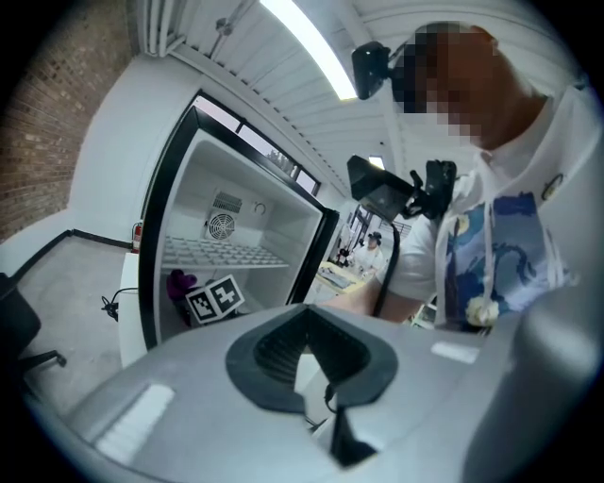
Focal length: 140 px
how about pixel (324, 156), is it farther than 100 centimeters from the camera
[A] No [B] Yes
B
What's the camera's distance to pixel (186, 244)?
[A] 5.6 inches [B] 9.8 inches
B
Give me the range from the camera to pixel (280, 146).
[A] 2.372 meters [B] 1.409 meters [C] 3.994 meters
A
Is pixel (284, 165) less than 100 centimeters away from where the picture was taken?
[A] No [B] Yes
A
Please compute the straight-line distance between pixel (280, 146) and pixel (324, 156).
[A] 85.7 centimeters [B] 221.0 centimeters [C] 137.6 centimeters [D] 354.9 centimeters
A
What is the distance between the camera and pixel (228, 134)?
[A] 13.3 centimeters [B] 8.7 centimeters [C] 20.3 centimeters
A
